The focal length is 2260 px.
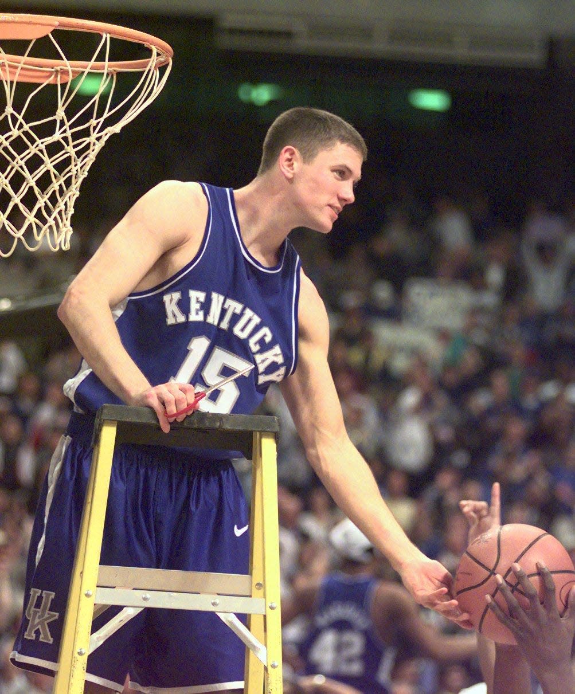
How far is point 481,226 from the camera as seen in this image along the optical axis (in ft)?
97.2

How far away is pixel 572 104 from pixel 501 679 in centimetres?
2519

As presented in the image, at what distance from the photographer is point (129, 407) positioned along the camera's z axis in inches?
231

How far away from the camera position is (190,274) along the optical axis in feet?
22.8

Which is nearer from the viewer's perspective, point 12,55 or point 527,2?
point 12,55

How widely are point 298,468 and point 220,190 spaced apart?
13840 mm

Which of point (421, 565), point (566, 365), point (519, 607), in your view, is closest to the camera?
point (519, 607)

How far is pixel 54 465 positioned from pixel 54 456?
1.8 inches

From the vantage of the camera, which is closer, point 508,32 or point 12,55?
point 12,55

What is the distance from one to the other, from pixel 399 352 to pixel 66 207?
18.0m

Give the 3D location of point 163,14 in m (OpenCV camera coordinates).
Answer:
(-1.47, -3.94, 26.72)

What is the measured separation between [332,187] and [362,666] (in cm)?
669

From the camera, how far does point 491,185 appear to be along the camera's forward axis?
31.5 metres

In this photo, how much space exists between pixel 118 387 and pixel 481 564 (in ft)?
3.78

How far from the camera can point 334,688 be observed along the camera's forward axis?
40.2 feet

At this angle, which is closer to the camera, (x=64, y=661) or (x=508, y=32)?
(x=64, y=661)

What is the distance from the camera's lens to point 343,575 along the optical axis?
13.7 m

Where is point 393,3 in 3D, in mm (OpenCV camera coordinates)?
(1250, -4056, 26641)

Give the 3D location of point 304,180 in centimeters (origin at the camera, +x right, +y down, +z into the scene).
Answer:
(5, -52, 712)

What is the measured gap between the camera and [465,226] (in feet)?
94.8

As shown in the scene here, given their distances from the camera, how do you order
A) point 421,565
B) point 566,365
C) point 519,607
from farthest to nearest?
point 566,365 → point 421,565 → point 519,607

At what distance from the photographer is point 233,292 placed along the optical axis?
7.08 m

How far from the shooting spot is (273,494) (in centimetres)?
602
